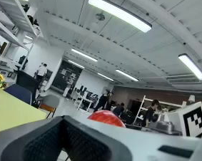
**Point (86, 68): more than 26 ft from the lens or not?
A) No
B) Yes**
A)

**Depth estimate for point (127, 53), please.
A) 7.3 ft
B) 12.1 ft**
B)

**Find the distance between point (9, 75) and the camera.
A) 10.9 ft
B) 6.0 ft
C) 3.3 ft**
B)

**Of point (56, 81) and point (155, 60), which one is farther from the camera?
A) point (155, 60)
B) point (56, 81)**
B)

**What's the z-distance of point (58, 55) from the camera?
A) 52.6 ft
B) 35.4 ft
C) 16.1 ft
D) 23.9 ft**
C)

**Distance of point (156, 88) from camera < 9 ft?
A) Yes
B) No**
B)

